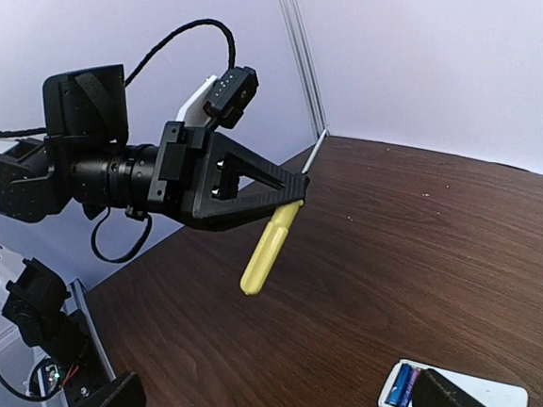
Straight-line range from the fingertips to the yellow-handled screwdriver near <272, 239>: 15 cm.
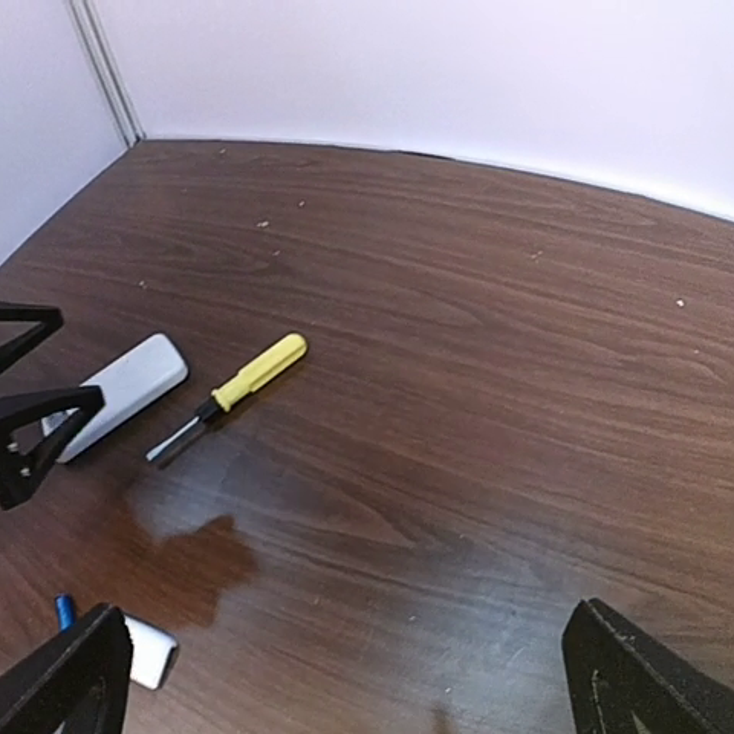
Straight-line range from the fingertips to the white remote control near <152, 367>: 35 cm.
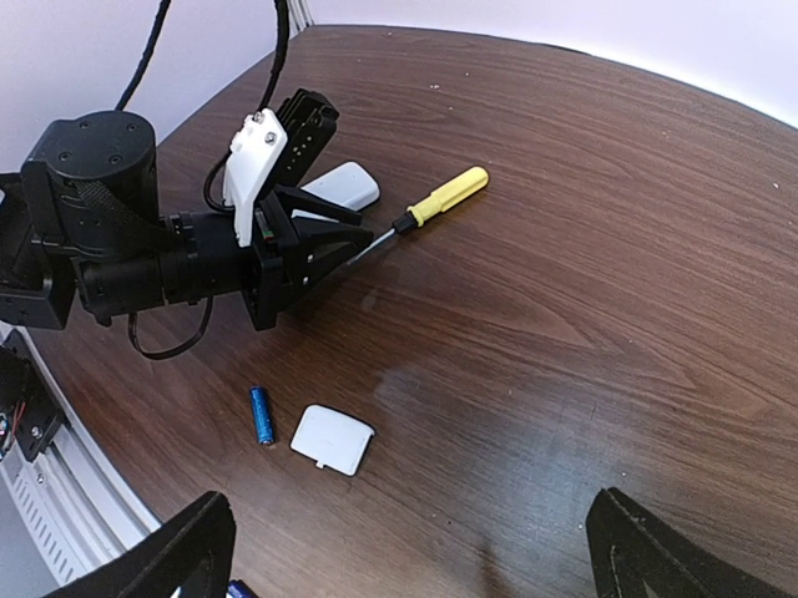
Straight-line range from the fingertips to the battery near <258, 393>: 22 cm.
